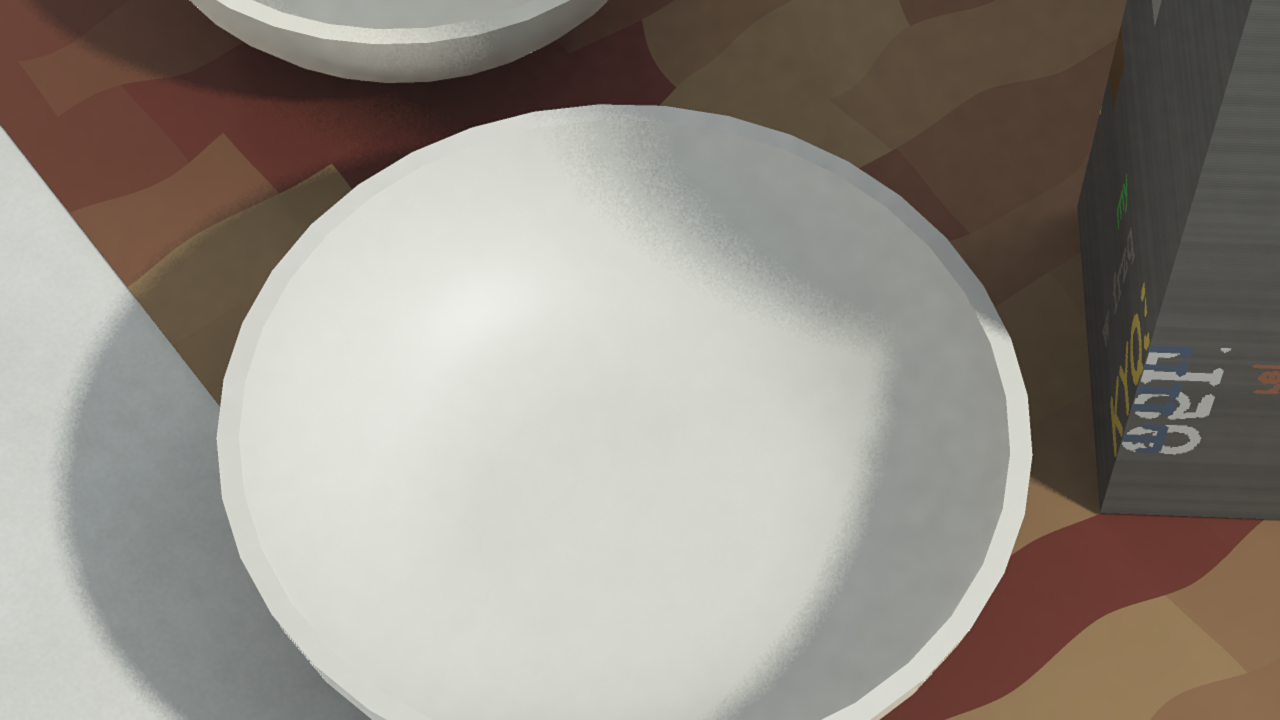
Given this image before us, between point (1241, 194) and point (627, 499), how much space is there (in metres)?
0.104

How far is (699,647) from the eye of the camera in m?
0.386

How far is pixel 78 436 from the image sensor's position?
16.11 inches

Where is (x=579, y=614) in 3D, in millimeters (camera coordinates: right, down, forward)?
(-9, 36, 388)

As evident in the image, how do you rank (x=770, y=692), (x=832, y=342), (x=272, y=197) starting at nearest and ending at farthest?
(x=770, y=692) < (x=832, y=342) < (x=272, y=197)

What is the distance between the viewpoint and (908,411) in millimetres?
399

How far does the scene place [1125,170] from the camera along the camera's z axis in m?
0.392

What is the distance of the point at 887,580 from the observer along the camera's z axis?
386mm

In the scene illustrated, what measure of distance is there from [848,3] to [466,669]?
142mm

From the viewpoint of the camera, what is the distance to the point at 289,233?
0.431 metres

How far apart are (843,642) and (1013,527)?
3.1cm

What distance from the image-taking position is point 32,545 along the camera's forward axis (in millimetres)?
398

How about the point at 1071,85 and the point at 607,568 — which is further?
the point at 1071,85

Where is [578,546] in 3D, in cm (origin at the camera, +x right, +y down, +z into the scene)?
(-0.9, 2.7, 39.5)

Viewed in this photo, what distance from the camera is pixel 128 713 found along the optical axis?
0.383 m

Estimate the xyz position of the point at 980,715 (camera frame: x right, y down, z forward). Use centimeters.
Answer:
(4.8, 5.0, 38.5)

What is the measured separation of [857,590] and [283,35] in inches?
4.78

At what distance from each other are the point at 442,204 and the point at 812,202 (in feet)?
0.179

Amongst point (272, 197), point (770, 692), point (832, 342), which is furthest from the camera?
point (272, 197)

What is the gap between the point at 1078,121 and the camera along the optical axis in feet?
1.466

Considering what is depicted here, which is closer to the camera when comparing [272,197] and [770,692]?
[770,692]

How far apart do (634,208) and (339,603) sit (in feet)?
0.256
